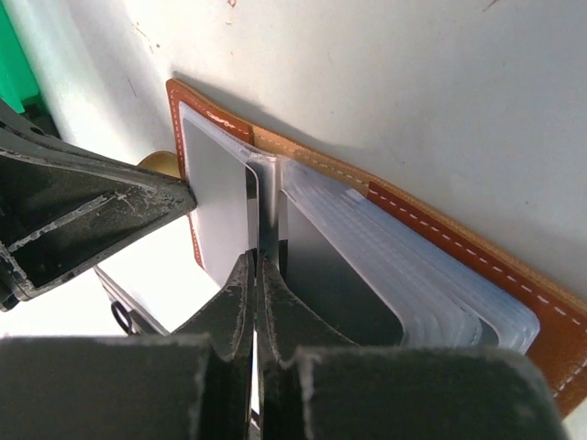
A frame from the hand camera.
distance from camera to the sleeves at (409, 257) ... 8.8 centimetres
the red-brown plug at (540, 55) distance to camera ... Not found
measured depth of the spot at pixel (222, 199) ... 15.2 centimetres
